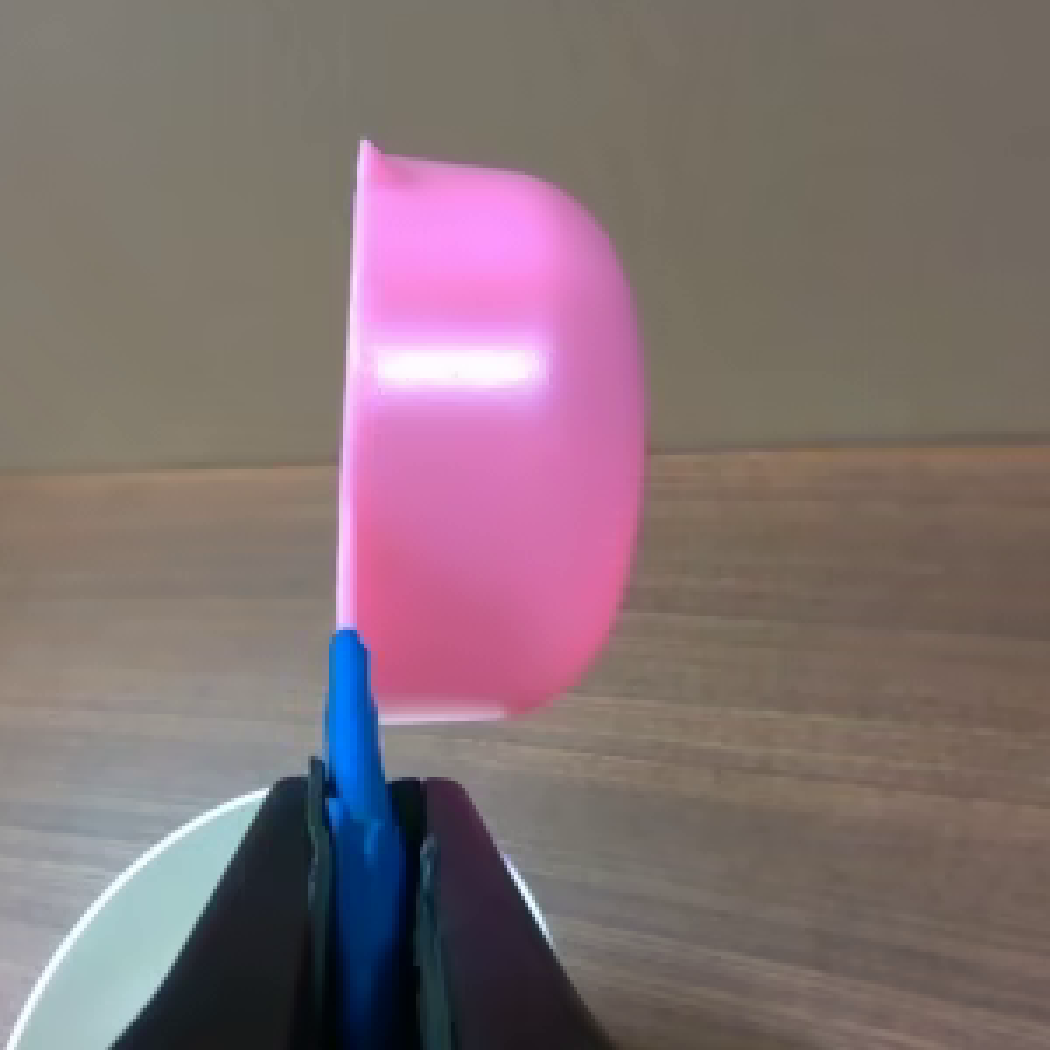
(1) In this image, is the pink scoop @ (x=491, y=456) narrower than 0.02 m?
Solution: No
